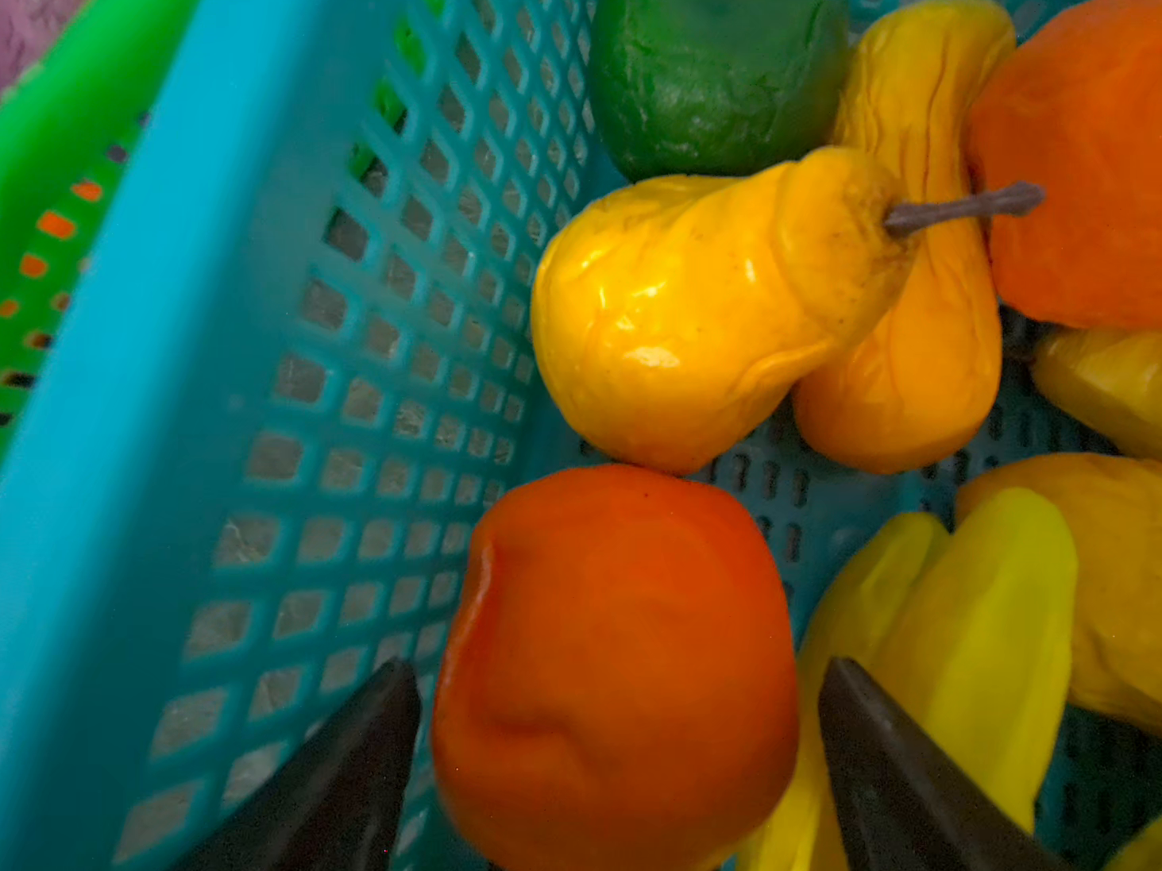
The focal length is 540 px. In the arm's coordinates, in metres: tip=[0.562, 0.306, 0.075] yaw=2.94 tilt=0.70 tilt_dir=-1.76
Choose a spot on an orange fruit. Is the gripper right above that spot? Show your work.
Orange fruit: pixel (615, 670)
Spot straight below the gripper: (611, 690)
Gap right in the picture ≈ 0.002 m
Gap up in the picture ≈ 0.007 m
Picture right, in the arm's axes = (cos(yaw), sin(yaw)) = (cos(2.94), sin(2.94)) = (-0.980, 0.200)
Picture up, in the arm's axes = (-sin(yaw), cos(yaw)) = (-0.200, -0.980)
Move = gap right * picture right + gap up * picture up = 0.002 * (-0.980, 0.200) + 0.007 * (-0.200, -0.980) = (-0.003, -0.006) m
Target = tip + move = (0.562, 0.306) + (-0.003, -0.006) = (0.559, 0.300) m
Length of the move = sqrt((-0.003)^2 + (-0.006)^2) = 0.007 m
Lined up (within 0.02 m)? 0.007 < 0.02, so yes
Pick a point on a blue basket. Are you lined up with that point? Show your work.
Blue basket: pixel (95, 502)
Spot straight below the gripper: (611, 690)
Gap right in the picture ≈ -0.053 m
Gap up in the picture ≈ 0.030 m
Picture right, in the arm's axes = (cos(yaw), sin(yaw)) = (cos(2.94), sin(2.94)) = (-0.980, 0.200)
Picture up, in the arm's axes = (-sin(yaw), cos(yaw)) = (-0.200, -0.980)
Move = gap right * picture right + gap up * picture up = -0.053 * (-0.980, 0.200) + 0.030 * (-0.200, -0.980) = (0.046, -0.040) m
Target = tip + move = (0.562, 0.306) + (0.046, -0.040) = (0.608, 0.266) m
Length of the move = sqrt(0.046^2 + (-0.040)^2) = 0.061 m
Lined up (within 0.02 m)? 0.061 >= 0.02, so no
